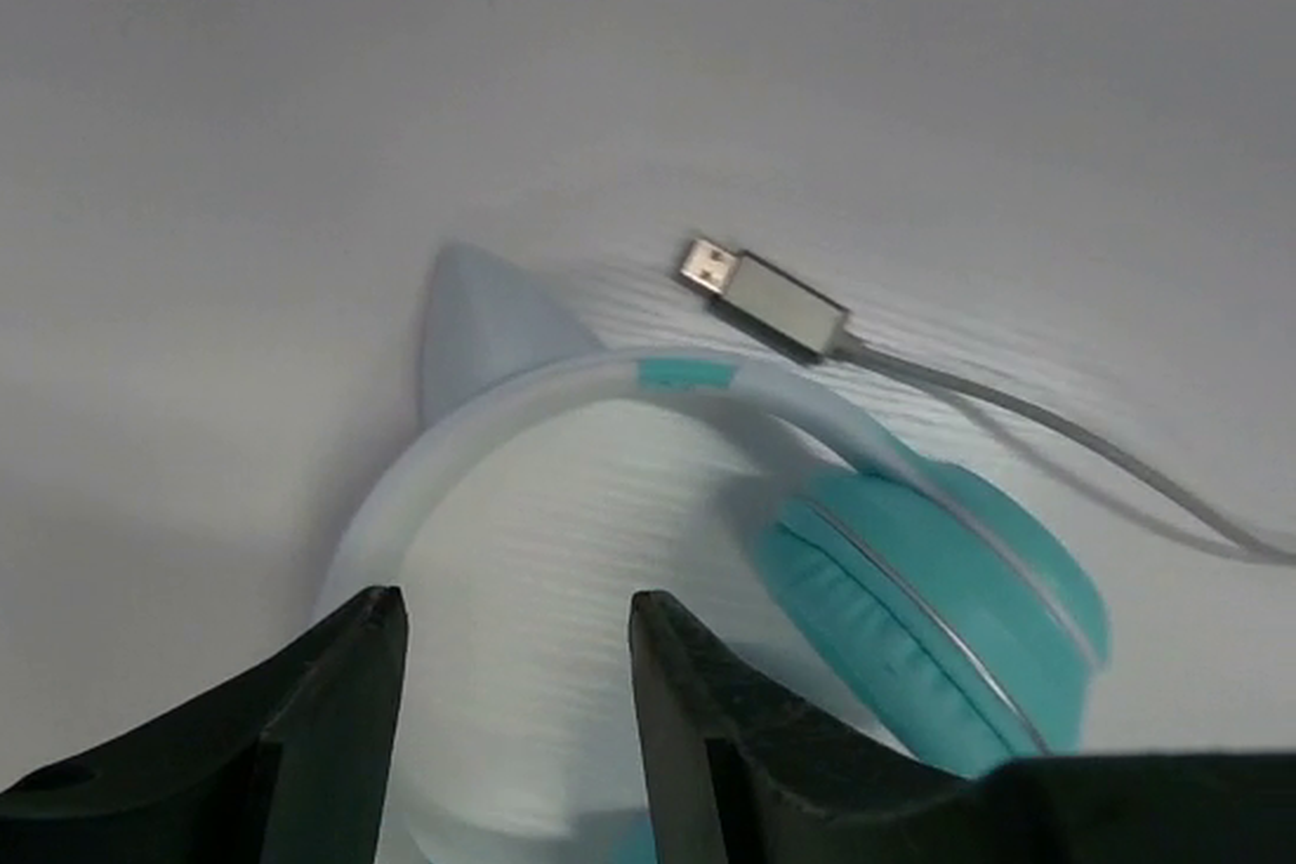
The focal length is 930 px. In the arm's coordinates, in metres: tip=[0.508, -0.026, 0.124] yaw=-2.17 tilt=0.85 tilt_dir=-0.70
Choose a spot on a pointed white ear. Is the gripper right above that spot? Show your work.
Pointed white ear: pixel (498, 326)
Spot straight below the gripper: (486, 546)
Offset right in the image ≈ 0.003 m
Offset up in the image ≈ 0.059 m
Image right, in the arm's axes = (cos(yaw), sin(yaw)) = (cos(-2.17), sin(-2.17)) = (-0.564, -0.826)
Image up, in the arm's axes = (-sin(yaw), cos(yaw)) = (0.826, -0.564)
Move = offset right * image right + offset up * image up = 0.003 * (-0.564, -0.826) + 0.059 * (0.826, -0.564) = (0.047, -0.036) m
Target = tip + move = (0.508, -0.026) + (0.047, -0.036) = (0.555, -0.062) m
Length of the move = sqrt(0.047^2 + (-0.036)^2) = 0.059 m
Lined up (within 0.02 m)? 0.059 >= 0.02, so no
